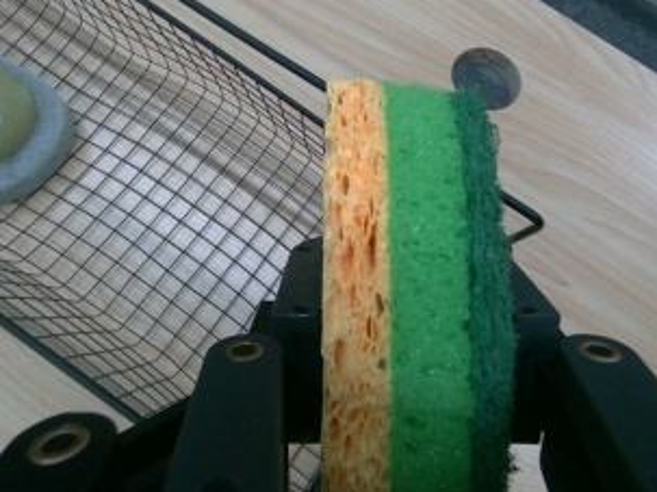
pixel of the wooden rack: no wooden rack visible
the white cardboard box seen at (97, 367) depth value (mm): not in view
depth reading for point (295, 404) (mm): 81
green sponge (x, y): (430, 302)
